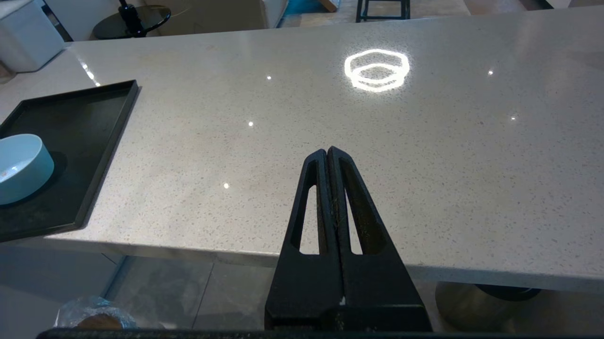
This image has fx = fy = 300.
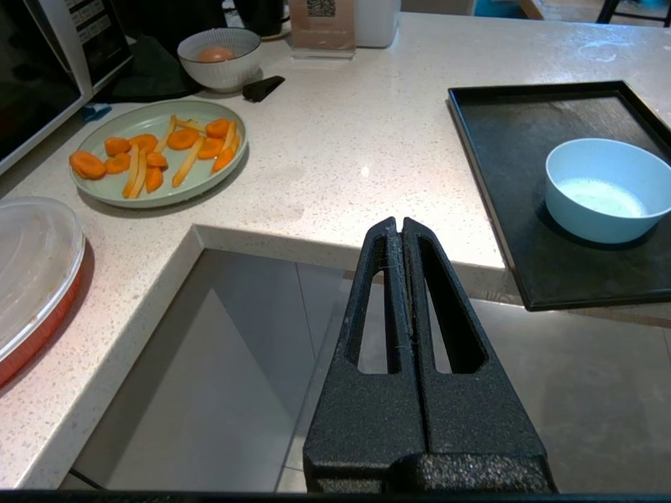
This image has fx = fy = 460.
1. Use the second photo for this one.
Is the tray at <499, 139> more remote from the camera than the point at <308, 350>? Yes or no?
no
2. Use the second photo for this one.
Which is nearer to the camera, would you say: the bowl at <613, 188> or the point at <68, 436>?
the point at <68, 436>
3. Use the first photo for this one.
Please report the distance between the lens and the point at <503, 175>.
about 15.0 inches
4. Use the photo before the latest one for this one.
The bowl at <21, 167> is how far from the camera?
about 17.4 inches
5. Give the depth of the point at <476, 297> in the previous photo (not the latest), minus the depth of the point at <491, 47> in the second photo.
4.5 inches
